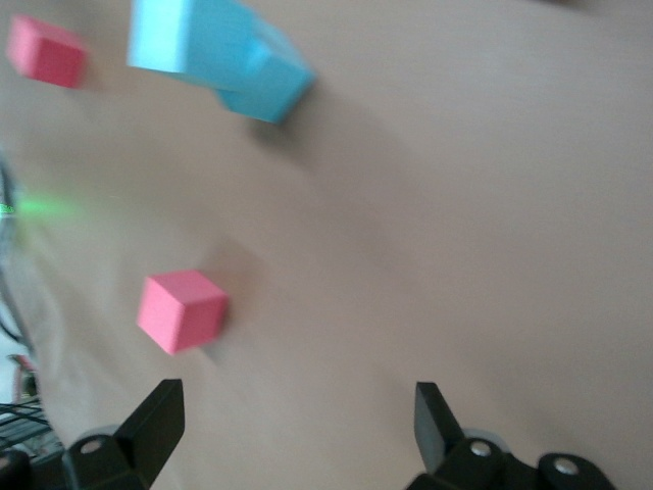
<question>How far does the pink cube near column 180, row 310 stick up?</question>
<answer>It's 6.4 centimeters tall.</answer>
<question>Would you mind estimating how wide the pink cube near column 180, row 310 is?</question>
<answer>Maybe 8.3 centimeters.</answer>
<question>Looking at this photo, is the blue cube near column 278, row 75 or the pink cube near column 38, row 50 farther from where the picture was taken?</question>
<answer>That's the pink cube.</answer>
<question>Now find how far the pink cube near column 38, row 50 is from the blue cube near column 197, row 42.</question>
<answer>Looks like 40.4 centimeters.</answer>
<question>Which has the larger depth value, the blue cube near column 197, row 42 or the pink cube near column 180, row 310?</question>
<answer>The pink cube, I'd say.</answer>
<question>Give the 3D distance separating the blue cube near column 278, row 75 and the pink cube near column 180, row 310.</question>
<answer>Estimated: 23.2 centimeters.</answer>
